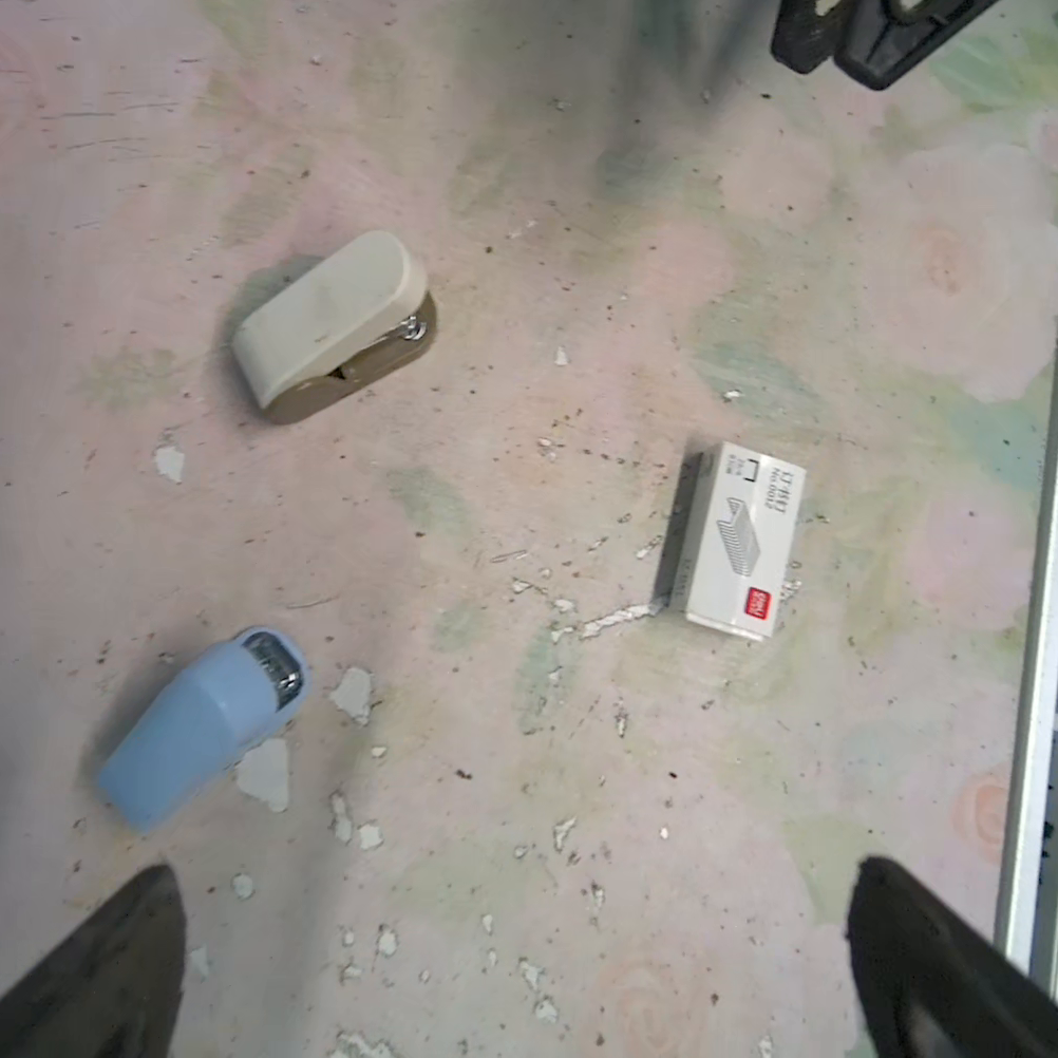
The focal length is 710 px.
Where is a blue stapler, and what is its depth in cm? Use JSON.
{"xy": [205, 734], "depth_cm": 19.0}
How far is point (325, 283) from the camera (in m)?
0.208
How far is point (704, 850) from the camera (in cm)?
23.6
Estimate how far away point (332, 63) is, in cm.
26.2
